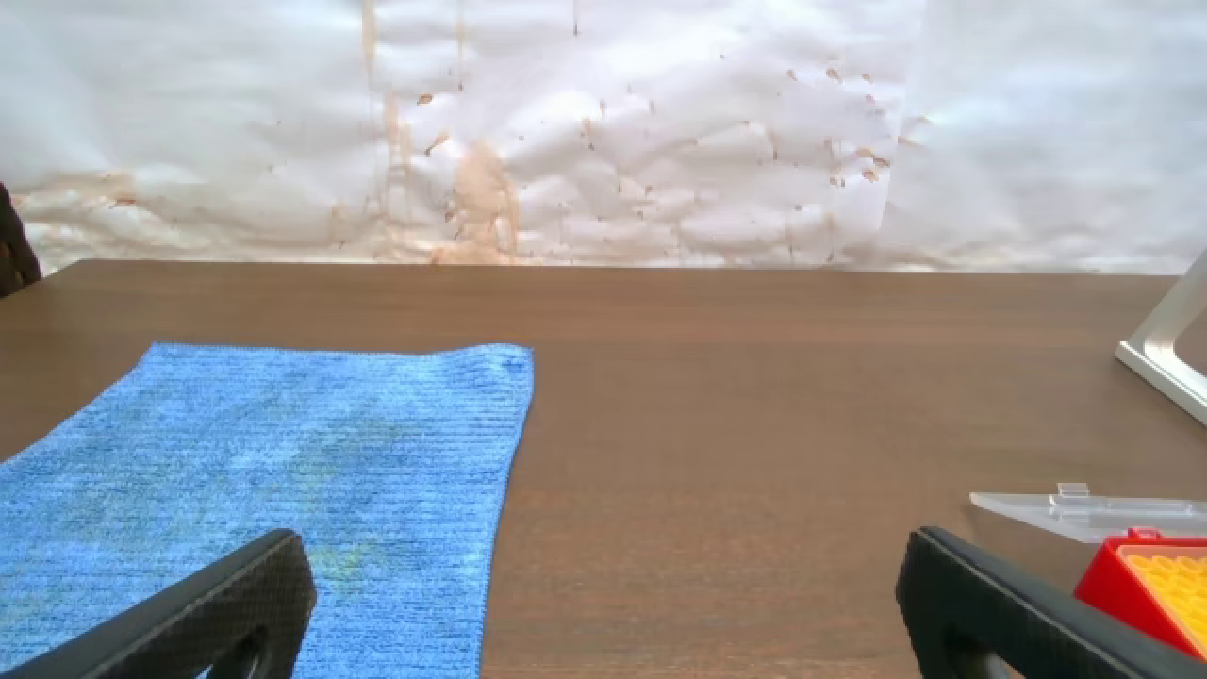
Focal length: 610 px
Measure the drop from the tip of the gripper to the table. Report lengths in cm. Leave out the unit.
17.0

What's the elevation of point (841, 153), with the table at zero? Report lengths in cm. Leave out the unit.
11.4

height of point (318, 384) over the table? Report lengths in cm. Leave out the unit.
0.0

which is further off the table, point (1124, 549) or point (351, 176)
point (351, 176)

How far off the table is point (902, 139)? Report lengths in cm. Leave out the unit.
12.8

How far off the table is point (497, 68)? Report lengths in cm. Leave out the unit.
18.4

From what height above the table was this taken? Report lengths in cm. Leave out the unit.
25.0

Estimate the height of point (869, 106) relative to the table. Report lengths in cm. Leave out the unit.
15.6

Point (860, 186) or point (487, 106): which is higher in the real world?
point (487, 106)

